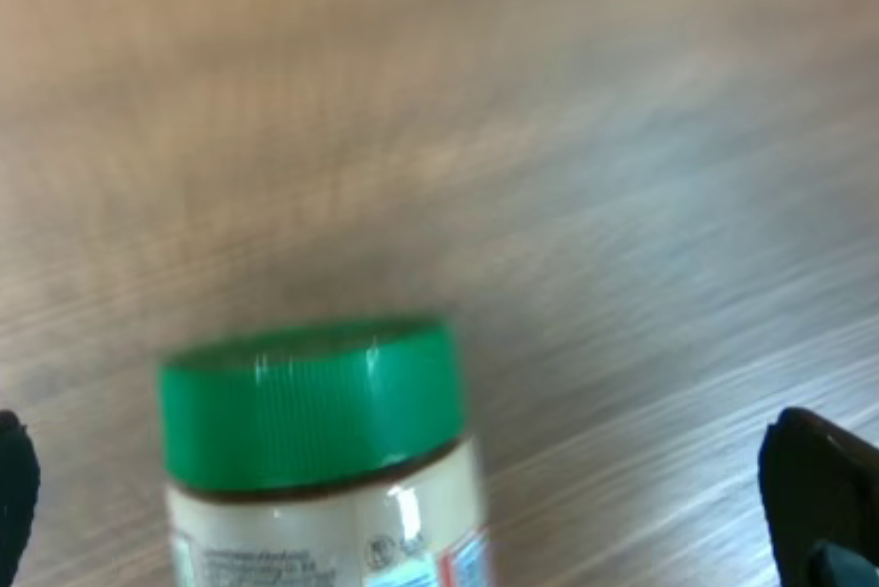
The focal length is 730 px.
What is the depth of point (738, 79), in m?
0.24
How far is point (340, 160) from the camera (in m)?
0.21
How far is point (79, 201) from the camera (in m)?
0.19
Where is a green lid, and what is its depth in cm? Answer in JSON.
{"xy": [306, 405], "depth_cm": 13.3}
